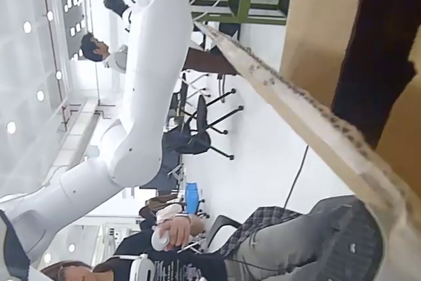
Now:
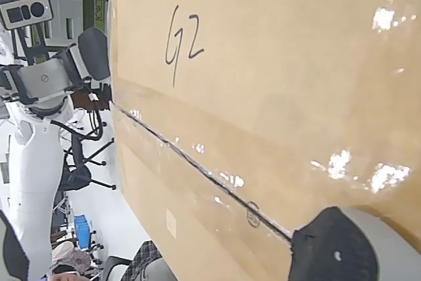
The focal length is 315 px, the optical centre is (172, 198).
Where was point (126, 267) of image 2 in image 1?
[235, 229]
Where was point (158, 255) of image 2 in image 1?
[272, 222]
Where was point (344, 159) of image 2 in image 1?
out of view
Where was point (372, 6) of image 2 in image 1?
out of view
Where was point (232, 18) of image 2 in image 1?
out of view
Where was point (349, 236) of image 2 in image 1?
on the gripper
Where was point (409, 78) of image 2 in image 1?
out of view
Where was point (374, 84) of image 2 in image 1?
out of view
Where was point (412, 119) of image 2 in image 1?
out of view
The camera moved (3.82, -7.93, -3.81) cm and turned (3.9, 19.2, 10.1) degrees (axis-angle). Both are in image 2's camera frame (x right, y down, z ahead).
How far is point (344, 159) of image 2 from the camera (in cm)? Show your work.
Same point in image 1: out of view, so can't triangulate
Depth ≈ 9.3 cm
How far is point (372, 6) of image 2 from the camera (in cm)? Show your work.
Same point in image 1: out of view, so can't triangulate
Depth ≈ 7.6 cm
